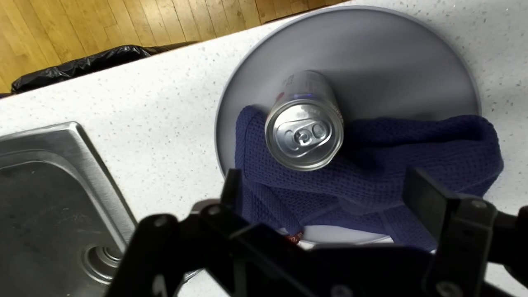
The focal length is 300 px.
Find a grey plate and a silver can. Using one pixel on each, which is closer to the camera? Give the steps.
Grey plate: pixel (394, 71), depth ≈ 28.6 cm
Silver can: pixel (305, 119), depth ≈ 20.7 cm
Comparison: 20.7 < 28.6
Answer: silver can
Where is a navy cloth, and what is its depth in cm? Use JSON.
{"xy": [345, 195], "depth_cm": 24.8}
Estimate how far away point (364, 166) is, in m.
0.259
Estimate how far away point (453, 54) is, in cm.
26.8
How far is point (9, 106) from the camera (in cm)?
34.2
